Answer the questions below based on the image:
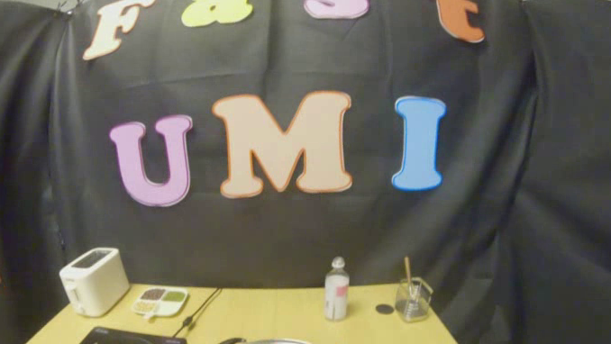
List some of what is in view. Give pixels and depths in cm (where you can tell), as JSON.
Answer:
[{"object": "dark loop handle", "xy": [229, 342]}, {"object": "clear bottle", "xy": [337, 289]}, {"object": "small divided dish", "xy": [160, 301], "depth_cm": 69.2}, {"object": "white toaster", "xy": [93, 281], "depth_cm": 59.1}, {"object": "stick", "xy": [409, 281], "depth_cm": 69.9}]

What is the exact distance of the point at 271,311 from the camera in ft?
2.283

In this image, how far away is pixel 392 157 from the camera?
2.620 feet

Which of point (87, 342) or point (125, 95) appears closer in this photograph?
point (87, 342)

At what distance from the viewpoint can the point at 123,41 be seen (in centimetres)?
74.9

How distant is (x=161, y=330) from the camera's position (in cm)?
56.7

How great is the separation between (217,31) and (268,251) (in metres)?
0.770

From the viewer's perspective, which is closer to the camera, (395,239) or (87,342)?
(87,342)

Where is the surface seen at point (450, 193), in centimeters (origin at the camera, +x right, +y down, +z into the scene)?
(44.2, 5.5, 80.5)

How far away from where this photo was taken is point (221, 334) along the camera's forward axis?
577 mm

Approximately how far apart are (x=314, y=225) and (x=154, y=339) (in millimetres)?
546

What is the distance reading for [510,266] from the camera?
0.765 metres

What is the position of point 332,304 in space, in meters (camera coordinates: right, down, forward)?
(0.072, 0.369, 0.641)

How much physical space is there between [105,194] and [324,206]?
0.705 m

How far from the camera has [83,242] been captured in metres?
0.787

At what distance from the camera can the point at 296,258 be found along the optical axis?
0.814 metres

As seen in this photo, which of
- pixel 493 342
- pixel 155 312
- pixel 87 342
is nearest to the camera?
pixel 87 342

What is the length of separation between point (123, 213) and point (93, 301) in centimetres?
33.0
